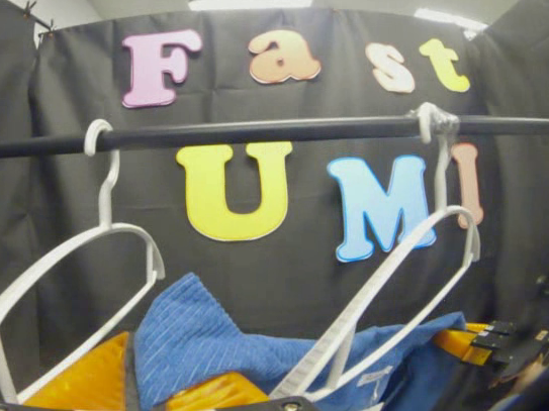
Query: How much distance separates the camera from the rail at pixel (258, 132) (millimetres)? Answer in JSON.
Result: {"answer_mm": 230}
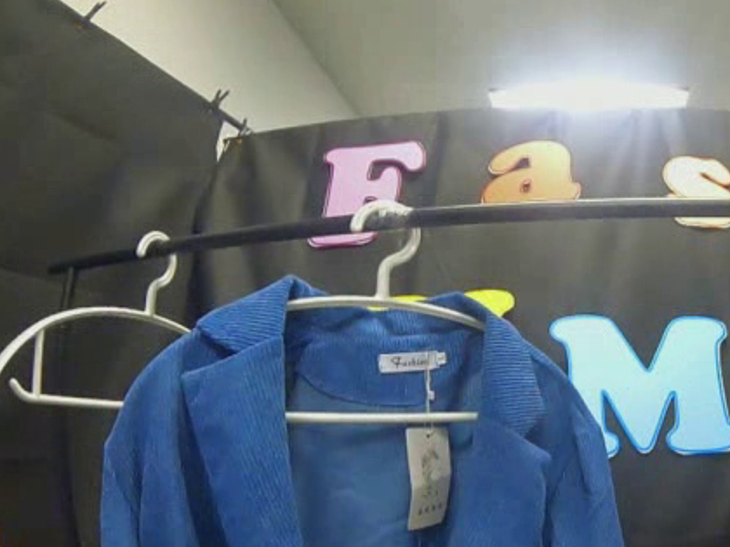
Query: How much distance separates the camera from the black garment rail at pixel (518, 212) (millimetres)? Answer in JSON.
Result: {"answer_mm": 414}
